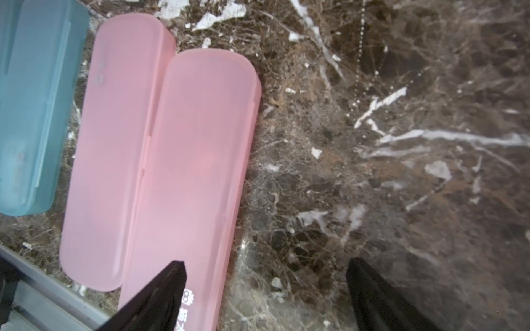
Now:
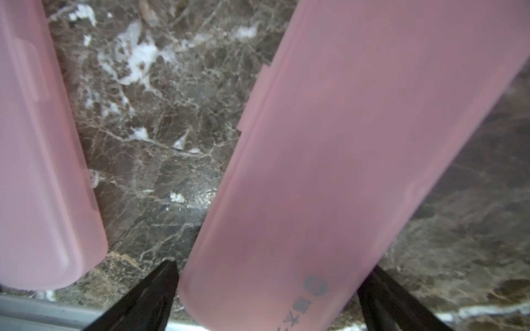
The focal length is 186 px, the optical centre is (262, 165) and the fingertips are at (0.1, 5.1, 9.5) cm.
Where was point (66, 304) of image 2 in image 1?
[90, 302]
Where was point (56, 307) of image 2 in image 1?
[82, 302]
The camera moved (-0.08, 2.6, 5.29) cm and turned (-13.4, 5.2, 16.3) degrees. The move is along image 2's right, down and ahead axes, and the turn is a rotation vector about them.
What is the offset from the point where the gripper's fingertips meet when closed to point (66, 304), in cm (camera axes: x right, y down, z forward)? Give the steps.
In image 1: (90, 302)
Lens distortion: small, but non-square pixels can throw off triangulation
Depth by eye ≈ 13.4 cm
Right of the camera ≈ -14.2 cm
Down from the camera ≈ 9.4 cm
From the fingertips = (right, down, depth) − fingertips = (-14.2, 9.4, 13.4) − (0.1, 5.1, 9.5) = (-14.3, 4.3, 3.9) cm
Would closing now pinch that exact spot? no
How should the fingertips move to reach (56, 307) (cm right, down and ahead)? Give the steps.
In image 1: (82, 302)
Lens distortion: small, but non-square pixels can throw off triangulation
Depth by eye ≈ 13.6 cm
Right of the camera ≈ -15.1 cm
Down from the camera ≈ 9.7 cm
From the fingertips = (right, down, depth) − fingertips = (-15.1, 9.7, 13.6) − (0.1, 5.1, 9.5) = (-15.2, 4.6, 4.1) cm
Would closing now pinch that exact spot? no
